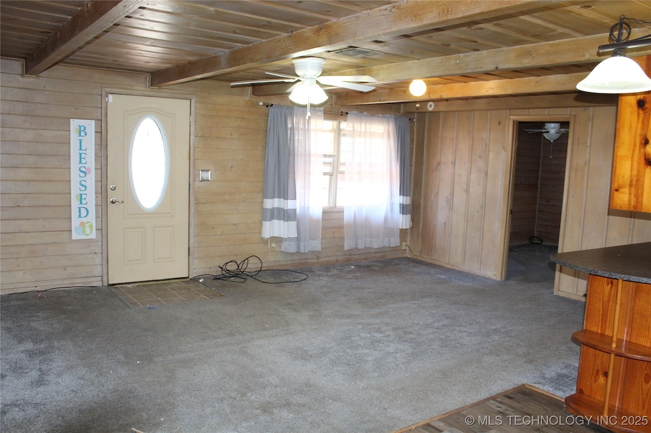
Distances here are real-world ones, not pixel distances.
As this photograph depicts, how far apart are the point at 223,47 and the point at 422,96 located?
2.57 metres

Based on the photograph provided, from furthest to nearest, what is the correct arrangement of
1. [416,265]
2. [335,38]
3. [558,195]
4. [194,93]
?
1. [558,195]
2. [416,265]
3. [194,93]
4. [335,38]

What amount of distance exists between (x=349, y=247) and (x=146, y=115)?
3.17 m

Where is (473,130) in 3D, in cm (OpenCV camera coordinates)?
(200, -116, 709)

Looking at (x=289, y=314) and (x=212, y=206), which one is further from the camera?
(x=212, y=206)

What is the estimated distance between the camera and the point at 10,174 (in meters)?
5.03

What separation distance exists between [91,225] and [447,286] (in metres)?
4.07

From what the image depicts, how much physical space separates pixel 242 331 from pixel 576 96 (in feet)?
14.4

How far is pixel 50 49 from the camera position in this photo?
387cm

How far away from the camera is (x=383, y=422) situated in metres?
3.04

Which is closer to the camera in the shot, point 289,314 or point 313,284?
point 289,314

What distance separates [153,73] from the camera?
555 cm

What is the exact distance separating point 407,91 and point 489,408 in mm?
3781

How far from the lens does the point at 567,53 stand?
350 centimetres

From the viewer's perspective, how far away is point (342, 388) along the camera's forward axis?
11.4 feet

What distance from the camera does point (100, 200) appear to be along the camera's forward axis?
549cm

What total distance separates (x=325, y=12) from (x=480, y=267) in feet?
16.3

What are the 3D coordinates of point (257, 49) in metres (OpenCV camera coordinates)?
(-0.48, -1.19, 3.73)

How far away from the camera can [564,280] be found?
6.04 meters

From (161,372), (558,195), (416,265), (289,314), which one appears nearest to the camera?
(161,372)

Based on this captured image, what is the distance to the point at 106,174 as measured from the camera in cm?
548

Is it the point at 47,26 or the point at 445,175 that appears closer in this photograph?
the point at 47,26

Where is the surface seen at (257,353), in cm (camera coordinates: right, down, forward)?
(-51, 104, 398)
